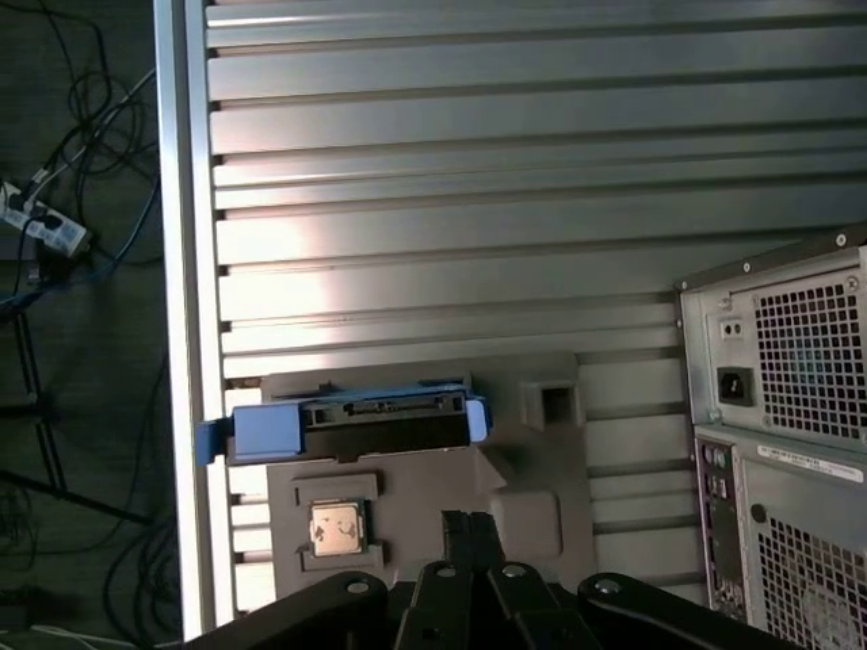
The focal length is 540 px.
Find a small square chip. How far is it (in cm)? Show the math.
Location: (335, 520)
Endpoints: (310, 530), (364, 526)
Size in the image = sqrt((364 - 310)^2 + (530 - 526)^2) = 54 px
Actual size: about 3.5 cm
Depth = focal length * actual size / size in the image = 540 * 3.5 / 54 = 35.0 cm
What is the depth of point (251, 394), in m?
0.372
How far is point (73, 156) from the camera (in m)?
1.204
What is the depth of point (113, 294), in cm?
119.3
